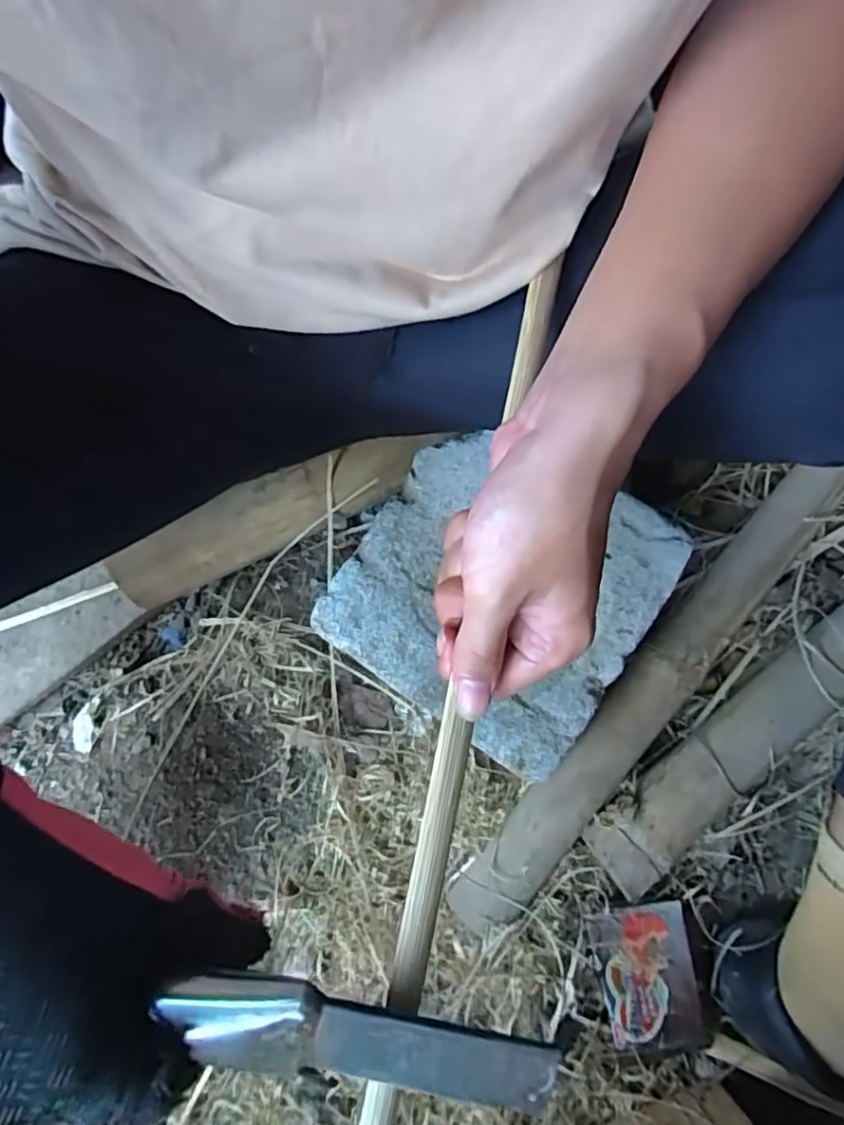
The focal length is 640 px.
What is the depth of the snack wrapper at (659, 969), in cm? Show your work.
Endpoints: (651, 903), (651, 1055)
Real size ≈ 10.5 cm
Size in pixels = 1055 − 903 = 152 px
Depth = focal length × real size / size in pixels = 640 × 10.5 / 152 = 44.2 cm
